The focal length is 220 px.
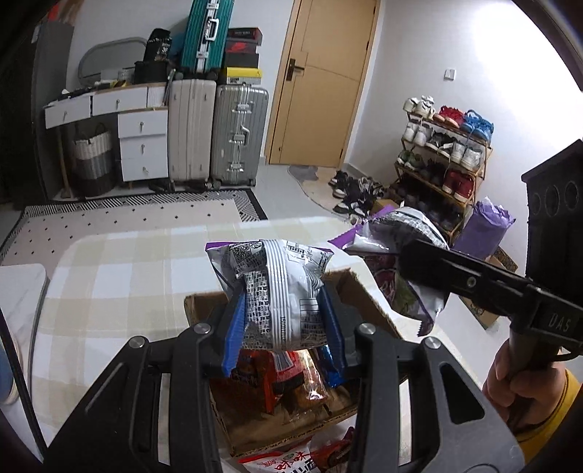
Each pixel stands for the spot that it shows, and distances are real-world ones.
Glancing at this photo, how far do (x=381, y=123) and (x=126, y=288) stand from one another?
9.135 feet

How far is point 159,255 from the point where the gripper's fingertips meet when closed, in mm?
423

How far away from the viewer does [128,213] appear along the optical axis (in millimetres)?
1444

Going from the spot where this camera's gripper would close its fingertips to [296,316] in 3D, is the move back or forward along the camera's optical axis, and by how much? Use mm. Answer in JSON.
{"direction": "back", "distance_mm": 26}

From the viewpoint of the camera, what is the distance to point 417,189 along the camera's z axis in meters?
1.81

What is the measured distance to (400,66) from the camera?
71.07 inches

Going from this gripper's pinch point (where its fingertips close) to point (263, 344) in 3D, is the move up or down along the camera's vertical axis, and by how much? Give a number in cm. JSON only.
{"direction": "down", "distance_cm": 2.5}

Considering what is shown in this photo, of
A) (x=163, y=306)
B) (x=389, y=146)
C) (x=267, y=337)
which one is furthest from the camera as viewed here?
(x=389, y=146)

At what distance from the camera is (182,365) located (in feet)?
0.19

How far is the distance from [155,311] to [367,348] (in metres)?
0.40

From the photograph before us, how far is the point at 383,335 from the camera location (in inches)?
2.81

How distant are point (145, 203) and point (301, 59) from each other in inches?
82.71

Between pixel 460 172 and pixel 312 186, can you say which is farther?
pixel 312 186

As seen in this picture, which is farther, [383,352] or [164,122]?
[164,122]

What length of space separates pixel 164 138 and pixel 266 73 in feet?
4.05

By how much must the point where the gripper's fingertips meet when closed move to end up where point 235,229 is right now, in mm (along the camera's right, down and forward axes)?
(-129, -35, 445)

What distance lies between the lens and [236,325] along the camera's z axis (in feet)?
0.28

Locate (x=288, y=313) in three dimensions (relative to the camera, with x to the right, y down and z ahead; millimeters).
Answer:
(2, 41, 105)

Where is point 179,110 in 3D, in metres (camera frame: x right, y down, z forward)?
(-0.761, -0.858, 1.309)

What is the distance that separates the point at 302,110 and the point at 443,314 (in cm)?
237.2

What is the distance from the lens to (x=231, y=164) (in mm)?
1690

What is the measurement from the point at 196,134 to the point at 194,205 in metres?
0.58

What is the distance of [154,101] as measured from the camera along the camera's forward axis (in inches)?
49.88

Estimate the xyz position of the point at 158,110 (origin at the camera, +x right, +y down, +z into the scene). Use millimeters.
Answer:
(-920, -874, 1260)

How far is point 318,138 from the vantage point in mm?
2507

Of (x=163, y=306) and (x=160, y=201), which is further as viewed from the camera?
(x=160, y=201)

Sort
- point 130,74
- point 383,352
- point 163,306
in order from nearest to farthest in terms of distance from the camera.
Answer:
point 383,352
point 163,306
point 130,74
